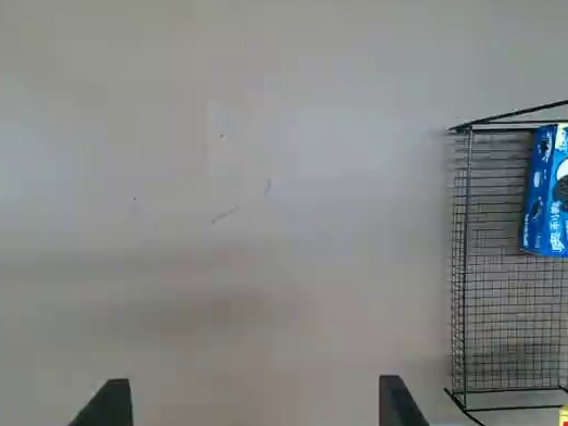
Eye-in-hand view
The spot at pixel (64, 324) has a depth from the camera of 61.9 cm.
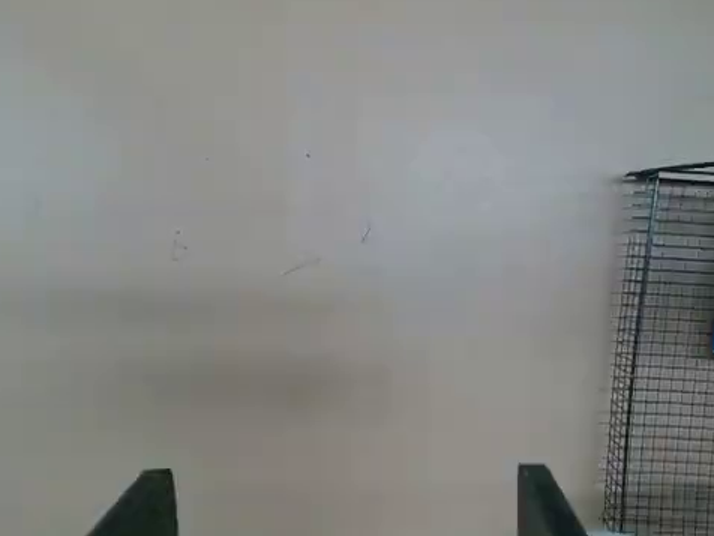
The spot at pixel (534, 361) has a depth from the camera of 60.1 cm.
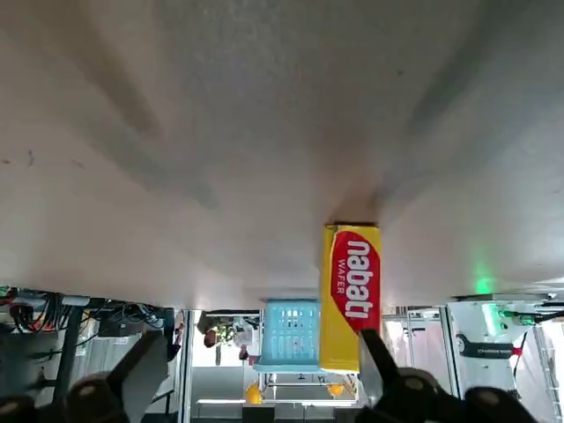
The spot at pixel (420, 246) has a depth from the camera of 29.6 cm.
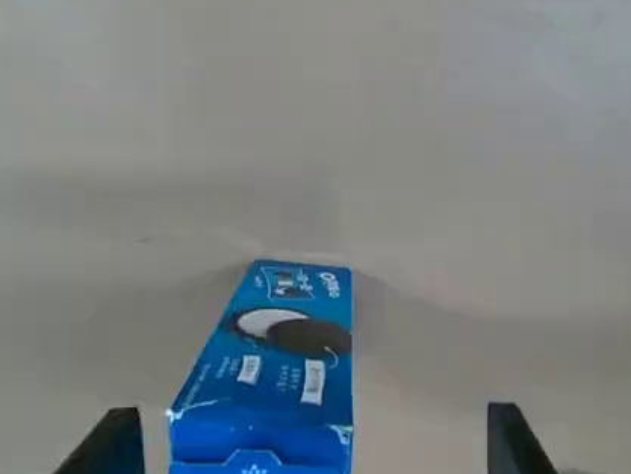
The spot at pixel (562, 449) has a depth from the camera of 37.5 cm.
